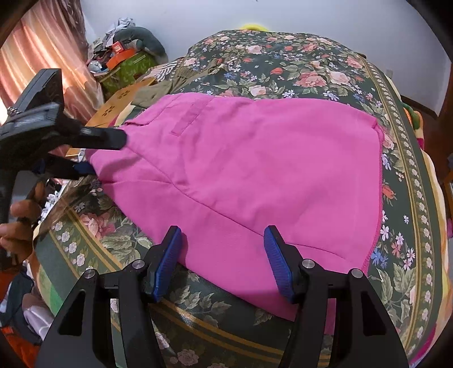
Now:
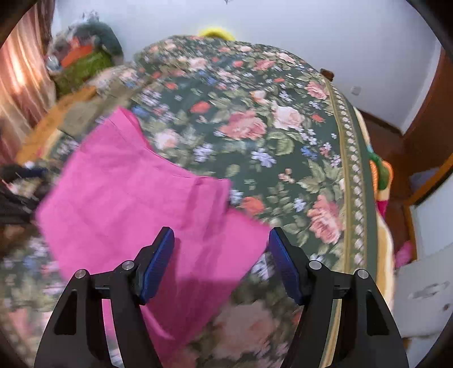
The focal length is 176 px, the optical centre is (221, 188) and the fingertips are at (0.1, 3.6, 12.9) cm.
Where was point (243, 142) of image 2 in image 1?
[314, 88]
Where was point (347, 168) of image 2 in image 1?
[387, 108]
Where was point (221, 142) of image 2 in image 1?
[299, 88]
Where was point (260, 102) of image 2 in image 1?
[318, 67]
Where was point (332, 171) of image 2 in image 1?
[377, 109]
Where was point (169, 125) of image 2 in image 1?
[256, 82]
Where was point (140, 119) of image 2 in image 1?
[231, 80]
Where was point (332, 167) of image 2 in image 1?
[377, 107]
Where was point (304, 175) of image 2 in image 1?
[359, 109]
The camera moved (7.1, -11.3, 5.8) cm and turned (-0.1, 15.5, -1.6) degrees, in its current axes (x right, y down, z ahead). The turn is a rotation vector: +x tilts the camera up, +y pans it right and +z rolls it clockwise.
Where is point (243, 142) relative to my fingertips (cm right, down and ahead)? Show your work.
In image 1: (314, 88)
Lens distortion: too large to triangulate
Estimated depth ~ 21.7 cm
Right of the camera = (x - centre x) * depth / focal length = (243 - 221) * 21.7 / 176 = 2.7 cm
Down from the camera = (y - centre y) * depth / focal length = (142 - 188) * 21.7 / 176 = -5.7 cm
From the fingertips = (right, down, depth) - fingertips = (2.7, -5.7, 21.7) - (0.1, 3.6, 12.9) = (2.6, -9.3, 8.8) cm
Would the fingertips close on that exact spot? no
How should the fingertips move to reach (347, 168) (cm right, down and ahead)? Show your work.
In image 1: (387, 108)
Lens distortion: too large to triangulate
Estimated depth ~ 20.7 cm
Right of the camera ~ 18.4 cm
Down from the camera ~ -2.8 cm
From the fingertips = (right, down, depth) - fingertips = (18.4, -2.8, 20.7) - (0.1, 3.6, 12.9) = (18.3, -6.4, 7.8) cm
Would the fingertips close on that exact spot? no
